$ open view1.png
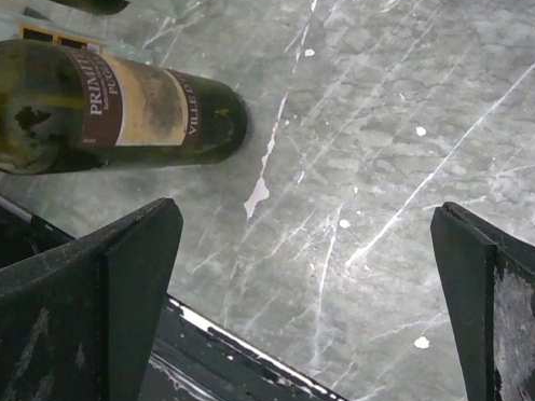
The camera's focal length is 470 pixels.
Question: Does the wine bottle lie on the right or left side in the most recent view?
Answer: Left

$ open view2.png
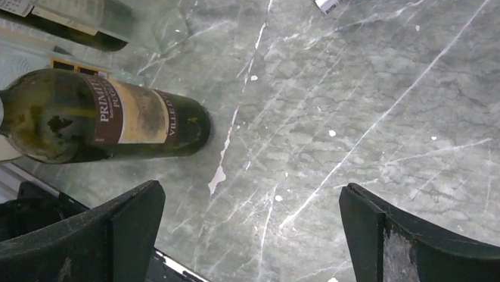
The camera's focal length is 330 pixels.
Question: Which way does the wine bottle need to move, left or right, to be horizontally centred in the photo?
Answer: Right

